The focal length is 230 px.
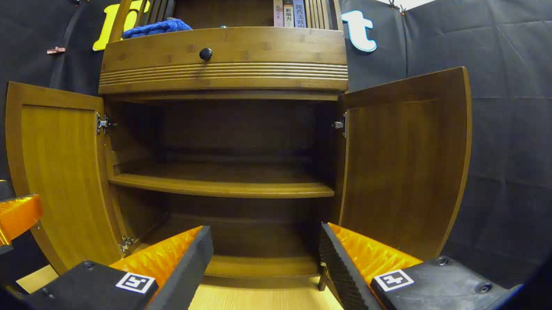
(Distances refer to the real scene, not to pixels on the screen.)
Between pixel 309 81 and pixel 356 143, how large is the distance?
163mm

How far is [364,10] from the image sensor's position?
964mm

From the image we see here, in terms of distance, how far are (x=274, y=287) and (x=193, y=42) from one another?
77.0 cm

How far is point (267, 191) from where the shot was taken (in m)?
0.47

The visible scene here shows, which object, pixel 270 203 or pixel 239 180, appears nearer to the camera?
pixel 239 180

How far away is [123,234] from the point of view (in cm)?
46.2

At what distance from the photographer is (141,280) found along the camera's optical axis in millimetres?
71

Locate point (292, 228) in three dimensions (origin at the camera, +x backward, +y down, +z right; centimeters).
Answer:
(-80.8, 31.8, 6.4)

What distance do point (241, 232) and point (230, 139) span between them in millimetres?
389

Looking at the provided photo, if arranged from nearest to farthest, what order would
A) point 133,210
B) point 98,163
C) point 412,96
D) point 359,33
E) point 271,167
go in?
point 412,96 < point 98,163 < point 133,210 < point 271,167 < point 359,33

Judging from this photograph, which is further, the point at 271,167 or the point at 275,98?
the point at 271,167

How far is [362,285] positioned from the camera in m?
0.08

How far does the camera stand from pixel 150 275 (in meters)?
0.09

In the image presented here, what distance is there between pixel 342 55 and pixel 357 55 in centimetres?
73.0

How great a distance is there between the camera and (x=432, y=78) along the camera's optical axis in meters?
0.19

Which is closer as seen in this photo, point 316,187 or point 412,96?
point 412,96

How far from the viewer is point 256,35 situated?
0.39 metres

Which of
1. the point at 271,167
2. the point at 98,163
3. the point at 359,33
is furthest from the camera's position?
the point at 359,33

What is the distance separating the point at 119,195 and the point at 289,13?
801mm

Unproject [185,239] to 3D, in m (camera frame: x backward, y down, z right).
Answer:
(-0.130, 0.066, -0.058)

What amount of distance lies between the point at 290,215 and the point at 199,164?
41.6cm

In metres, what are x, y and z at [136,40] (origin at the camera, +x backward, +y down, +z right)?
(-0.354, -0.273, -0.303)

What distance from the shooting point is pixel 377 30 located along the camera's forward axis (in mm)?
986
